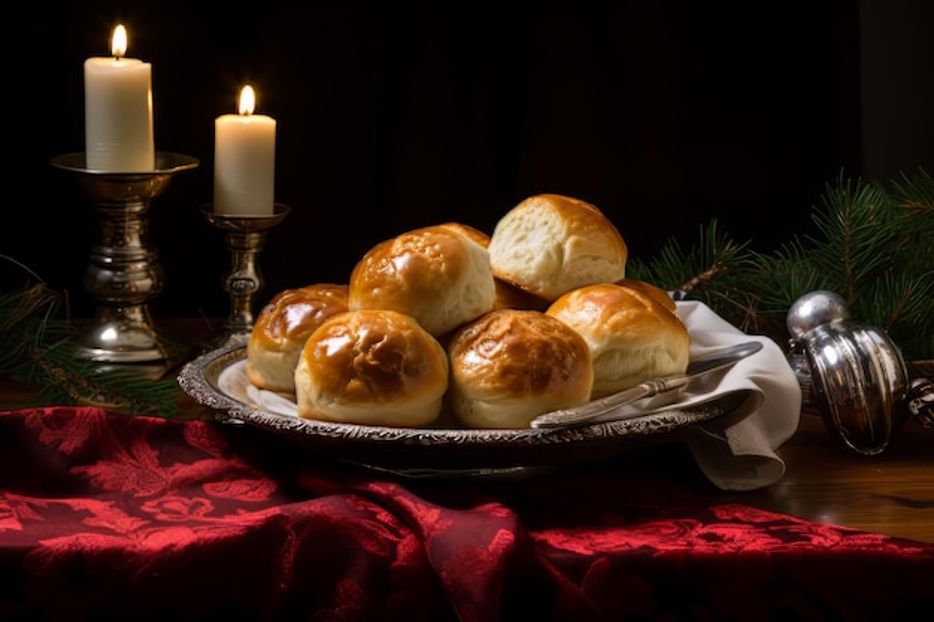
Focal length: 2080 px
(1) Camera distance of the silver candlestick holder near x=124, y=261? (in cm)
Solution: 146.4 cm from the camera.
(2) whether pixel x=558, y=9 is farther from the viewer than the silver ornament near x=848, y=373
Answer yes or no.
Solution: yes
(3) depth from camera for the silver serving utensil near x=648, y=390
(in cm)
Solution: I'd estimate 121.2 cm.
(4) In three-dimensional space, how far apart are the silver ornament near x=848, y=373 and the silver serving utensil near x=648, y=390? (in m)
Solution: Around 0.143 m.
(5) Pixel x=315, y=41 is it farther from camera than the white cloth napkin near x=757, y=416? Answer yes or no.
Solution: yes
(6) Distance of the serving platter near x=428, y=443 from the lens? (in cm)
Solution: 114.0 cm.
